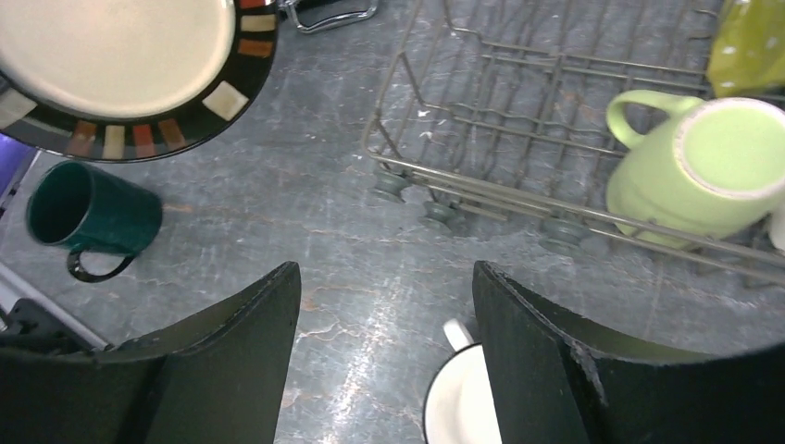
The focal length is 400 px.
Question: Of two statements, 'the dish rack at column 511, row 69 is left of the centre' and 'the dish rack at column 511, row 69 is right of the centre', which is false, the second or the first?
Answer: the first

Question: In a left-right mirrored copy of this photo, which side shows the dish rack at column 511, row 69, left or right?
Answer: left

